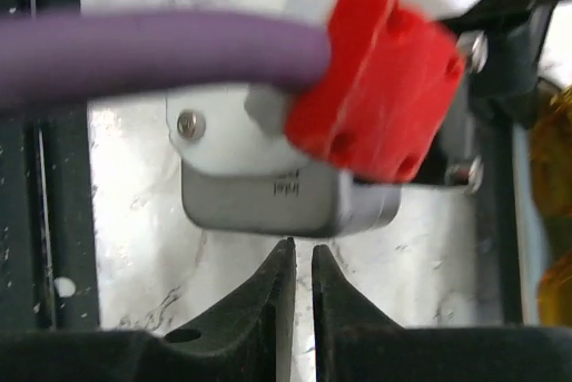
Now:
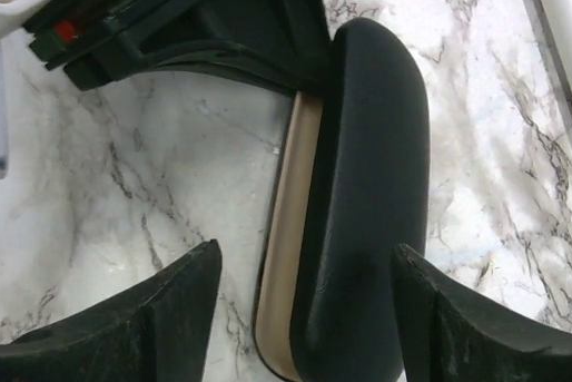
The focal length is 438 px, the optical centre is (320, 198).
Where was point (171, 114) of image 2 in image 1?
hidden
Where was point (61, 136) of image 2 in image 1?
hidden
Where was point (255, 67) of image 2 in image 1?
moved
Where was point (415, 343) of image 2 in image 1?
on the gripper
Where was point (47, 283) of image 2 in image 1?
[171, 282]
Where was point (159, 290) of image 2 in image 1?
on the gripper
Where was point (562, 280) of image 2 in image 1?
out of view
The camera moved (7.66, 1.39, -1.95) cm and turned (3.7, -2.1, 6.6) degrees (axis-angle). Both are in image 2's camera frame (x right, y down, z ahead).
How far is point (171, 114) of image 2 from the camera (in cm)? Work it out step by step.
Same point in image 1: hidden, so can't triangulate
Depth by eye ≈ 22.4 cm
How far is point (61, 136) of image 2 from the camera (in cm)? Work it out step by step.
Same point in image 1: hidden, so can't triangulate
Depth by eye ≈ 21.4 cm
